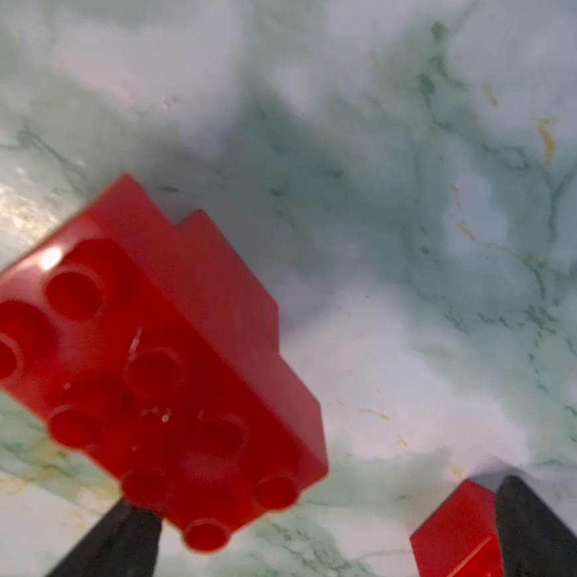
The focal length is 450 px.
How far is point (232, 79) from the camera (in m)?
0.094
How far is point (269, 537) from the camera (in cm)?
14.9
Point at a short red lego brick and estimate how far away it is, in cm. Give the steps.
Location: (121, 331)
Endpoints: (44, 239), (261, 514)
Span in pixels = √((261 - 44)² + (514 - 239)²) = 350 px
True span ≈ 5.7 cm
Depth = focal length × true span / span in pixels = 450 × 5.7 / 350 = 7.3 cm
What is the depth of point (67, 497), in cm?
13.1
